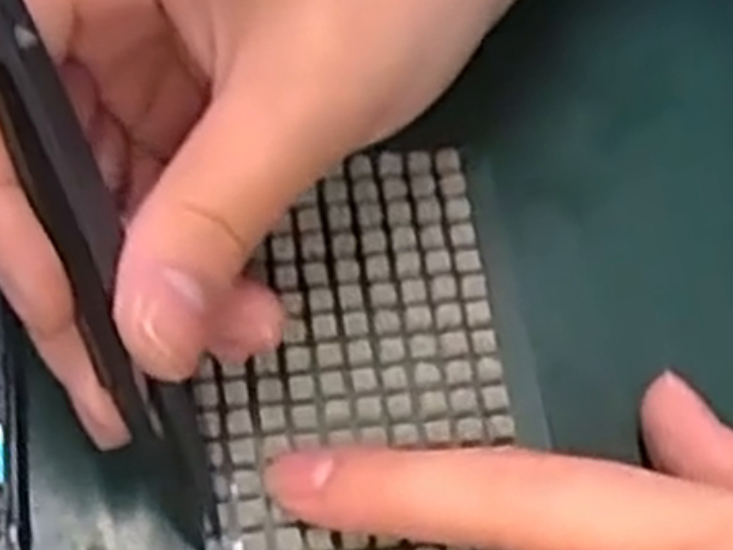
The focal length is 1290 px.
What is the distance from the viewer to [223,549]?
220mm

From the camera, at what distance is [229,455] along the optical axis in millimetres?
229

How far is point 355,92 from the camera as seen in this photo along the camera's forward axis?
0.210m

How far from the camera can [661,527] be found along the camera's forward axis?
7.47 inches

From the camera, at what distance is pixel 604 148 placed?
0.283m

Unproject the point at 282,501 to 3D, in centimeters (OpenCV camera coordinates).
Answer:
(-1.5, 3.9, 22.0)

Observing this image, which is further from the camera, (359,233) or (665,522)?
(359,233)

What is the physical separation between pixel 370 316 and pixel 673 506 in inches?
2.97

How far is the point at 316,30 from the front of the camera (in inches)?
8.06

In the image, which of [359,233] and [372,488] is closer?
[372,488]

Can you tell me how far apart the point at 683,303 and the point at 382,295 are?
6.2 cm

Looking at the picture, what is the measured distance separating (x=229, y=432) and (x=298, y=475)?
0.71 inches

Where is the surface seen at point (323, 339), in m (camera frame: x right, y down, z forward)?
(-0.008, 0.012, 0.243)

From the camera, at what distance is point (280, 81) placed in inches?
8.03

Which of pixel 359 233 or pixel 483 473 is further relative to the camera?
pixel 359 233

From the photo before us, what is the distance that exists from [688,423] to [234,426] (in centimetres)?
8.0

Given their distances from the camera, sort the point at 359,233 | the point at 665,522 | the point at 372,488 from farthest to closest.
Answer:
the point at 359,233 → the point at 372,488 → the point at 665,522

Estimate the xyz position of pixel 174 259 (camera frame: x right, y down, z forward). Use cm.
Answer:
(-2.9, -0.2, 19.5)

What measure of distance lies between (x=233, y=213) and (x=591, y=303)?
0.089m

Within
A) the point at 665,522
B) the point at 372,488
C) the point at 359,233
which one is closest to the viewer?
the point at 665,522

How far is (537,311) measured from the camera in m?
0.255

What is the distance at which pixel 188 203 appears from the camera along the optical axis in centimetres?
19.8

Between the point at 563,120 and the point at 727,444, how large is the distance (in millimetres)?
88
